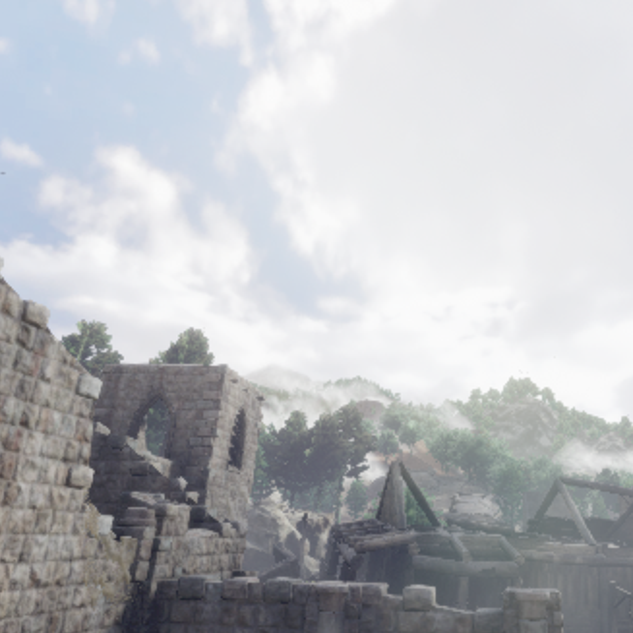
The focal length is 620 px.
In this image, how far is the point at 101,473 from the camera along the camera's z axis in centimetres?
2447

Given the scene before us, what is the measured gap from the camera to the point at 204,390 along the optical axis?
3091 centimetres

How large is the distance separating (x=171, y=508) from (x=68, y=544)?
3290mm

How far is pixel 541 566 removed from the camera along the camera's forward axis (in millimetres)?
27760

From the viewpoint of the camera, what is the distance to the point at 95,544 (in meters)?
15.6

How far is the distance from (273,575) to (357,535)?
498cm

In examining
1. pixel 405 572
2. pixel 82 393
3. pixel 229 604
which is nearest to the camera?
pixel 82 393

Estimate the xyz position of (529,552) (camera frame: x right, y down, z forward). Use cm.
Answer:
(987, 1070, 2781)

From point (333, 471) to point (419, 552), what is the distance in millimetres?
45174

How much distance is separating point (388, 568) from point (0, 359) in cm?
2199

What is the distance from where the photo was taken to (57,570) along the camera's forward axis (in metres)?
14.5

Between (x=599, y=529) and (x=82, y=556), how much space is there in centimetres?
3110

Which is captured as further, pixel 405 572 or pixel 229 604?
pixel 405 572

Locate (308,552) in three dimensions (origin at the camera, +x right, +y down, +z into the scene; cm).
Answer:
(5, 1893, 5294)

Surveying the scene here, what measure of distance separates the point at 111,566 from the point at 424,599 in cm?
736

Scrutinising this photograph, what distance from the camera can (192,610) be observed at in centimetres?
1673

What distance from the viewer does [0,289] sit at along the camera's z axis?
13.0 metres

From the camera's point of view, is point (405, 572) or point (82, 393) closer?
point (82, 393)

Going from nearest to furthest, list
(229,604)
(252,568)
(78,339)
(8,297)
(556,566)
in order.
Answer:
(8,297) < (229,604) < (556,566) < (252,568) < (78,339)

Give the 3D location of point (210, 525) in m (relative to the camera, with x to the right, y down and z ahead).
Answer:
(-3.05, 6.50, 21.15)

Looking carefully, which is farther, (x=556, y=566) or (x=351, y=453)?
(x=351, y=453)

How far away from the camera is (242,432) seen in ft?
111

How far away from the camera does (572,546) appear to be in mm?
27966
